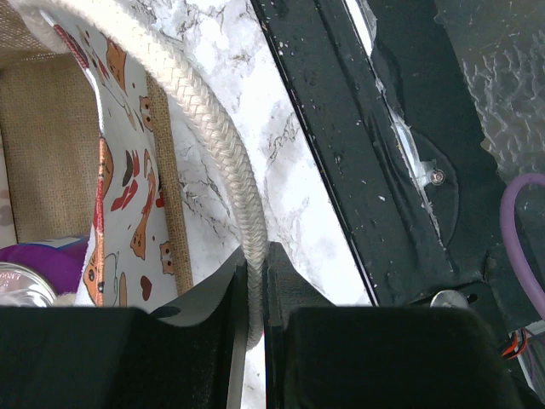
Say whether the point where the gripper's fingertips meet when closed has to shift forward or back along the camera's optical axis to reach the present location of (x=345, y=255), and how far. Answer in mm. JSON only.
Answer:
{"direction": "forward", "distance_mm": 108}

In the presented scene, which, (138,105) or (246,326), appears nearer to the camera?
(246,326)

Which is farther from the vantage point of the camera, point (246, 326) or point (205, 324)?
point (246, 326)

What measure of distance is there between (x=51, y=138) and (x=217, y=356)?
25.8cm

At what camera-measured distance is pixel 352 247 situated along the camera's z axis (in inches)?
10.13

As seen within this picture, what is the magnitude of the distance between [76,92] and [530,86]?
344 mm

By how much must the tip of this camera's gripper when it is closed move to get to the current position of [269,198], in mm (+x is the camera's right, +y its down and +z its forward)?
(3, -26, 106)

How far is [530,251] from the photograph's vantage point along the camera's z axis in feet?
0.838

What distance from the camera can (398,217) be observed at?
10.08 inches

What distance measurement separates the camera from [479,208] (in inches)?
9.98

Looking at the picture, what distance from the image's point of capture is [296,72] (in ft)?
0.830

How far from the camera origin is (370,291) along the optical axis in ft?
0.847

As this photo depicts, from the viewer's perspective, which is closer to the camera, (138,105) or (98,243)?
(98,243)

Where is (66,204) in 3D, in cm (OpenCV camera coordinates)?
(-15.8, -0.3, 25.0)

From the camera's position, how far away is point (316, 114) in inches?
10.01

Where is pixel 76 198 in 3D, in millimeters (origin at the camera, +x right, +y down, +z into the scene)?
(-151, -8, 250)

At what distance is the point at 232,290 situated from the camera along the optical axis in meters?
0.093

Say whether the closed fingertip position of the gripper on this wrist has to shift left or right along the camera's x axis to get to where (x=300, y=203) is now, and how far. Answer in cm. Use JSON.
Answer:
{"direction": "right", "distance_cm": 2.6}

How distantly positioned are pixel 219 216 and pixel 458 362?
23.3 centimetres

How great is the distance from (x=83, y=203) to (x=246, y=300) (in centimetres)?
19.6

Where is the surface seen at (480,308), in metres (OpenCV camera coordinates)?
(0.158, 0.077, 0.255)

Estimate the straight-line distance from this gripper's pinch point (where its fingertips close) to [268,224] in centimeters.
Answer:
10.7

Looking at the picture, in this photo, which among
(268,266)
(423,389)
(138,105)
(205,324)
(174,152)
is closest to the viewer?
(423,389)

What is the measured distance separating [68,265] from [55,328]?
142mm

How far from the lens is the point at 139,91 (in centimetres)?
23.6

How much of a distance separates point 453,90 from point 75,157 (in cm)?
29.1

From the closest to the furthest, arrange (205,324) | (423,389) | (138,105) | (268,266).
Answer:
(423,389), (205,324), (268,266), (138,105)
